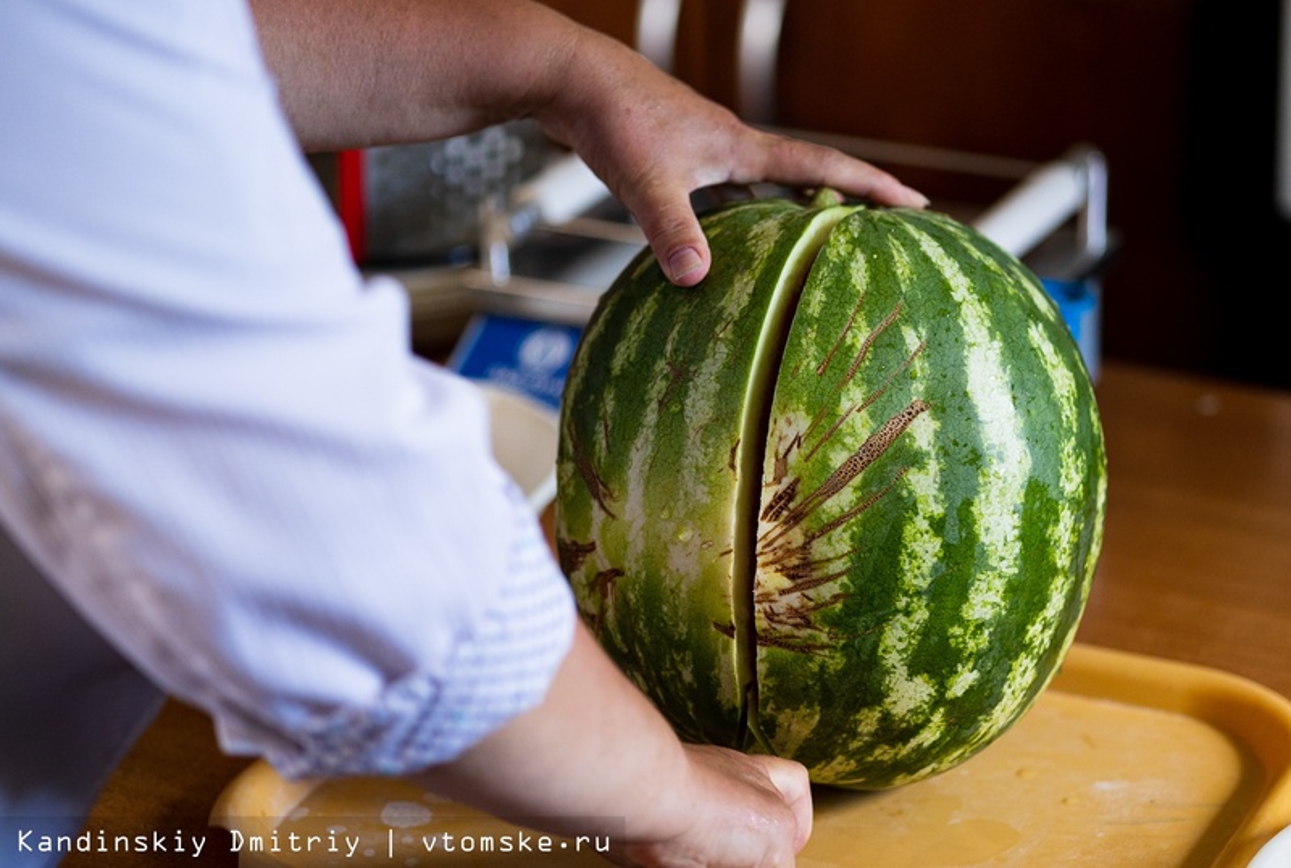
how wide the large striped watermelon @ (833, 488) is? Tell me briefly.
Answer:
That'd be about 25.9 centimeters.
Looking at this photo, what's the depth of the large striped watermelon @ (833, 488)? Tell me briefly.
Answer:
Its depth is about 100.5 centimeters.
